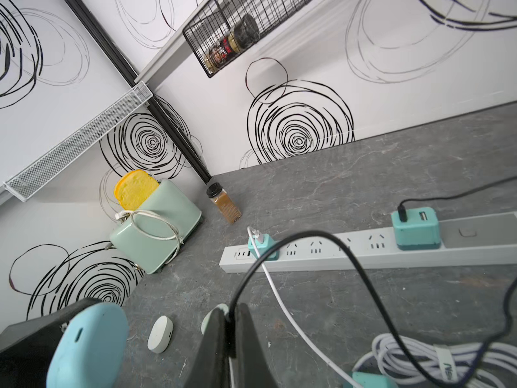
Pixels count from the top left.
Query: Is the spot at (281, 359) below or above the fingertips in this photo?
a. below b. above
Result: a
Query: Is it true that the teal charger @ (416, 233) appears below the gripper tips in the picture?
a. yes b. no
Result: b
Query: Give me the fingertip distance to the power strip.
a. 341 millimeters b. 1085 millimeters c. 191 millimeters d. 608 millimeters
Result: a
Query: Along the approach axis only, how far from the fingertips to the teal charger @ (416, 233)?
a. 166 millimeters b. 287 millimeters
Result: a
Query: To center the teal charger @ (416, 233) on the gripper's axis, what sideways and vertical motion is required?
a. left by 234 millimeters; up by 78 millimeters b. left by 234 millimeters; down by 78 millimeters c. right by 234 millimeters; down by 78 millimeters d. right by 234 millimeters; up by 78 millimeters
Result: c
